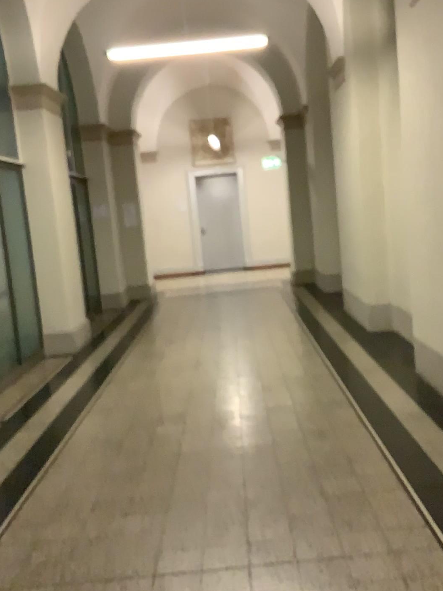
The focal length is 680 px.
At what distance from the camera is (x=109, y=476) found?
400cm

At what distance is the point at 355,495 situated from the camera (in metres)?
3.41

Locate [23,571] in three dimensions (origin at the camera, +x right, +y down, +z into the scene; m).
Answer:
(-0.86, 1.21, 3.03)

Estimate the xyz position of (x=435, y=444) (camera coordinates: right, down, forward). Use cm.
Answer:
(125, 87, 397)

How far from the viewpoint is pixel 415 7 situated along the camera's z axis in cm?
466

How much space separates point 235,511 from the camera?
3372 mm

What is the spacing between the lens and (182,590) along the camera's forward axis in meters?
2.73

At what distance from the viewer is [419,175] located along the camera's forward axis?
492cm

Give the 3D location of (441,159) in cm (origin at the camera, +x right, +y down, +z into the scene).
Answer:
(144, -89, 442)

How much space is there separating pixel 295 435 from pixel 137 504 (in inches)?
48.5

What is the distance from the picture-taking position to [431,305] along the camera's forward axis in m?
4.90

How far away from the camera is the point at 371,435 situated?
13.9 ft

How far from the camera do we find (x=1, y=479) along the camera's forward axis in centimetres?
413

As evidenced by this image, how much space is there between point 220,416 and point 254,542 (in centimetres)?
190
